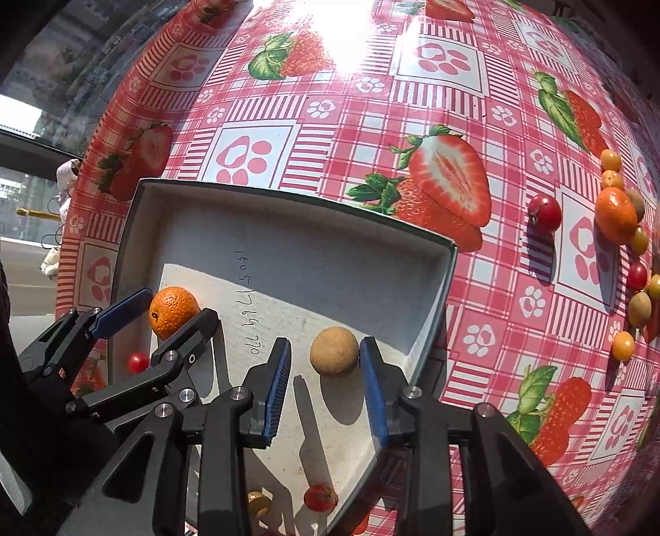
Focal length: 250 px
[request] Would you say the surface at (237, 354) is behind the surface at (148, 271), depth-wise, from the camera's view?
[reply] nope
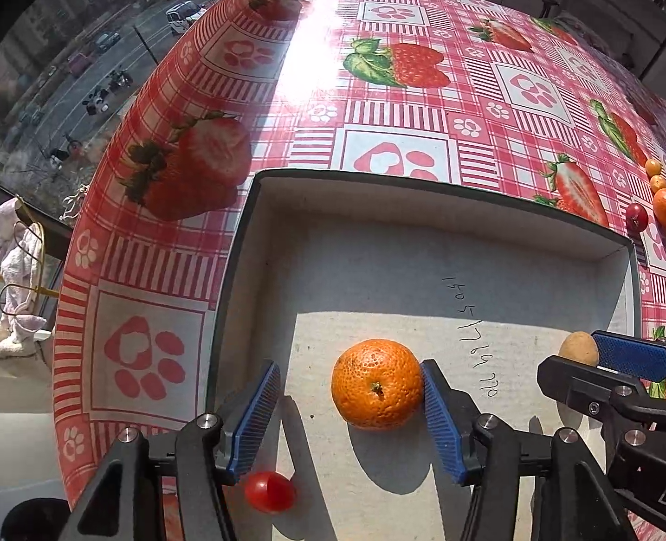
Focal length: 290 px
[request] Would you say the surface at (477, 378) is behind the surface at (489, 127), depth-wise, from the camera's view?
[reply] nope
